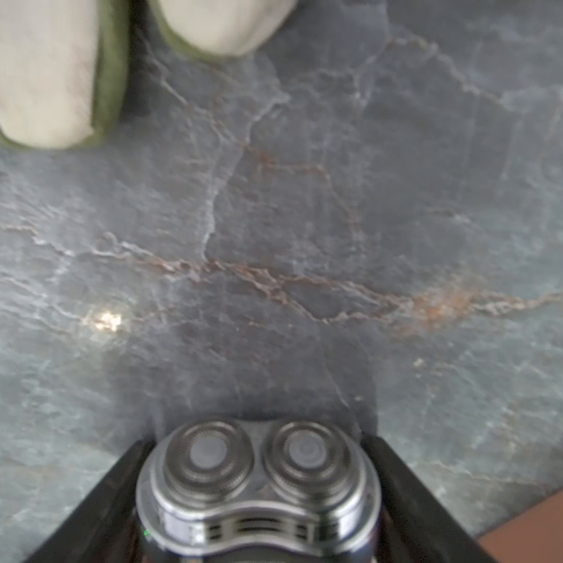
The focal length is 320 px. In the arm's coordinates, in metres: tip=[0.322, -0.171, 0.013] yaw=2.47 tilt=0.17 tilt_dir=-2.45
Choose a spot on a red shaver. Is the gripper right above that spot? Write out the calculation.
Red shaver: pixel (257, 487)
Where the gripper would land: (250, 454)
Offset right in the image: about 0.001 m
Offset up in the image: about 0.015 m, after correcting for the viewing angle (in raw pixels, the point is below the landing spot)
Image right, in the arm's axes = (cos(yaw), sin(yaw)) = (cos(2.47), sin(2.47)) = (-0.783, 0.622)
Image up, in the arm's axes = (-sin(yaw), cos(yaw)) = (-0.622, -0.783)
Move = offset right * image right + offset up * image up = 0.001 * (-0.783, 0.622) + 0.015 * (-0.622, -0.783) = (-0.010, -0.011) m
Target = tip + move = (0.322, -0.171) + (-0.010, -0.011) = (0.312, -0.182) m
Length of the move = sqrt((-0.010)^2 + (-0.011)^2) = 0.015 m
Lined up (within 0.02 m)? 0.015 < 0.02, so yes
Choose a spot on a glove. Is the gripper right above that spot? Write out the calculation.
Glove: pixel (40, 73)
Where the gripper would land: (250, 454)
Offset right in the image: about -0.036 m
Offset up in the image: about 0.092 m
Image right, in the arm's axes = (cos(yaw), sin(yaw)) = (cos(2.47), sin(2.47)) = (-0.783, 0.622)
Image up, in the arm's axes = (-sin(yaw), cos(yaw)) = (-0.622, -0.783)
Move = offset right * image right + offset up * image up = -0.036 * (-0.783, 0.622) + 0.092 * (-0.622, -0.783) = (-0.029, -0.094) m
Target = tip + move = (0.322, -0.171) + (-0.029, -0.094) = (0.293, -0.265) m
Length of the move = sqrt((-0.029)^2 + (-0.094)^2) = 0.098 m
Lined up (within 0.02 m)? 0.098 >= 0.02, so no
